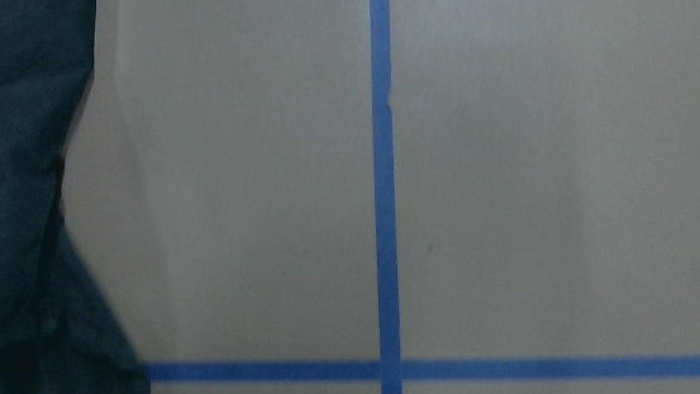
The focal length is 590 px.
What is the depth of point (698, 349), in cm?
26.7
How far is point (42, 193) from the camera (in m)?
0.29
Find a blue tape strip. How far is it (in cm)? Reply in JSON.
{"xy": [161, 371], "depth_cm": 28.5}
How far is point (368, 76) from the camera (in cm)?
29.6
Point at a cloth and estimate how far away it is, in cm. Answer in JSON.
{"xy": [34, 366], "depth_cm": 28.6}
